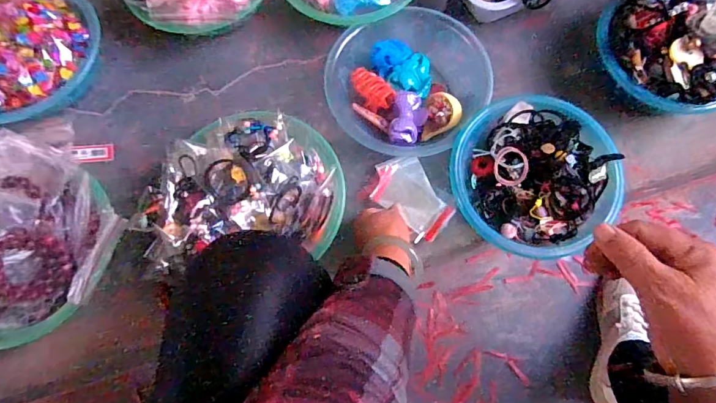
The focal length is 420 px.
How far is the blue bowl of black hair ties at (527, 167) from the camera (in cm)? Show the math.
Opposite edges: (449, 177), (624, 177)
Actual span ≈ 24.3 cm
Apparent span = 624 - 449 = 175 px
Distance from the camera = focal length × actual span / apparent span = 420 × 24.3 / 175 = 58.3 cm
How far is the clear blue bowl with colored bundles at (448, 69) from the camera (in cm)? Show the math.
Opposite edges: (323, 81), (493, 81)
Actual span ≈ 26.2 cm
Apparent span = 493 - 323 = 170 px
Distance from the camera = focal length × actual span / apparent span = 420 × 26.2 / 170 = 64.7 cm
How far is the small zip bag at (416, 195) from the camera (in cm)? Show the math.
Opposite edges: (377, 165), (444, 227)
Actual span ≈ 13.5 cm
Apparent span = √((444 - 377)² + (227 - 165)²) = 91 px
Distance from the camera = focal length × actual span / apparent span = 420 × 13.5 / 91 = 62.3 cm
